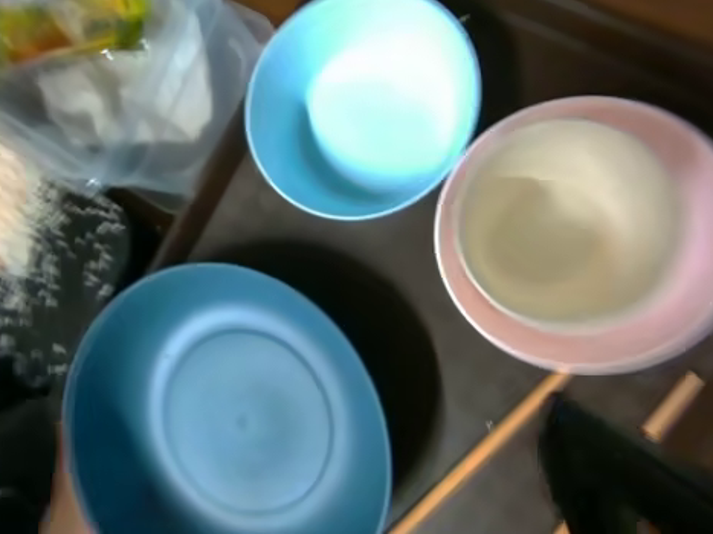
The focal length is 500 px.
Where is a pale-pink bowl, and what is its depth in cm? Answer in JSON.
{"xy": [707, 214], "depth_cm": 20.0}
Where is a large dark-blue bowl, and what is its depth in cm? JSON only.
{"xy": [226, 405], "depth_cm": 32.1}
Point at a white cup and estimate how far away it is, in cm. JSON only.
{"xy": [564, 221], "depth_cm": 25.1}
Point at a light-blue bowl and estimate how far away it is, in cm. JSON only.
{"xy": [364, 98], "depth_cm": 29.4}
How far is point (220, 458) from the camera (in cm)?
32.2
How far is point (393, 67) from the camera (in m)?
0.284
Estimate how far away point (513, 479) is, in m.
0.261
